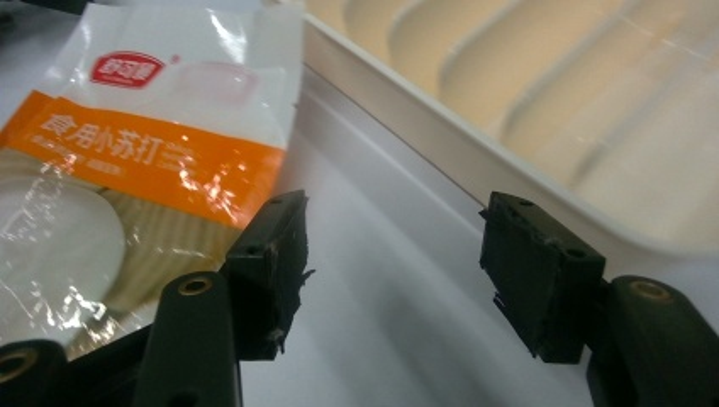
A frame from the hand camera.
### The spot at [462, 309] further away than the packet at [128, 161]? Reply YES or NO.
NO

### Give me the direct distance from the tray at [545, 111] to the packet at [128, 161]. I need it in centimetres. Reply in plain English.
The estimated distance from the packet at [128, 161] to the tray at [545, 111] is 18.7 centimeters.

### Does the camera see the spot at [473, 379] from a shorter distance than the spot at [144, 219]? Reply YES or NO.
YES

